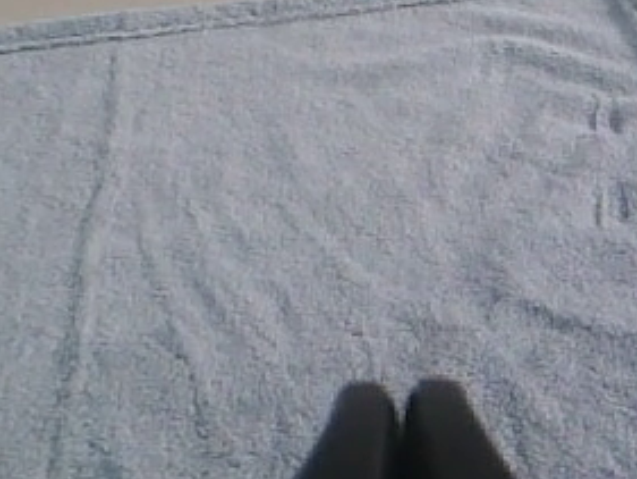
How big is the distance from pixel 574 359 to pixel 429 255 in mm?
68

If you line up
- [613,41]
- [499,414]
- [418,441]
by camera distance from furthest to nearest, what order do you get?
[613,41], [499,414], [418,441]

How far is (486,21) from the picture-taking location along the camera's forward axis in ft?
1.654

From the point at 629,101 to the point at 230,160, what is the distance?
6.36 inches

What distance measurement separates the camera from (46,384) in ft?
1.189

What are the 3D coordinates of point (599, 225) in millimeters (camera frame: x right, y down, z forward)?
(98, -5, 385)

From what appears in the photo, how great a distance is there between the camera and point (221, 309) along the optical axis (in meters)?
0.378

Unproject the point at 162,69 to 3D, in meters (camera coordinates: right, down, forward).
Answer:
(-0.070, -0.076, 0.504)

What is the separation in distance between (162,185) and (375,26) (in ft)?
0.455

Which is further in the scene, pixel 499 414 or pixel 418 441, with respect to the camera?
pixel 499 414

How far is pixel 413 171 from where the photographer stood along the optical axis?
42.2 cm

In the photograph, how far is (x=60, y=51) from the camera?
1.733 feet

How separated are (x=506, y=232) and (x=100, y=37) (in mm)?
242

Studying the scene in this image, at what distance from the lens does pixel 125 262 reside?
1.321ft

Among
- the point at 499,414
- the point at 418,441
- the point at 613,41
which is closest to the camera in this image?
the point at 418,441

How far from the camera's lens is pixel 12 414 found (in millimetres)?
355

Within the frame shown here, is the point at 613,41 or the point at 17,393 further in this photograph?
the point at 613,41

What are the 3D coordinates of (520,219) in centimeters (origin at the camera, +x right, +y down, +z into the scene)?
(7.2, -0.7, 39.3)

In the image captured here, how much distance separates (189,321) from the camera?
0.375 metres

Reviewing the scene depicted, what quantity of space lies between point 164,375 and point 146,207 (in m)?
0.088

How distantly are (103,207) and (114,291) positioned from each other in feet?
0.164

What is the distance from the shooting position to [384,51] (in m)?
0.493

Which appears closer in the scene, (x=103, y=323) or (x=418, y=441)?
(x=418, y=441)
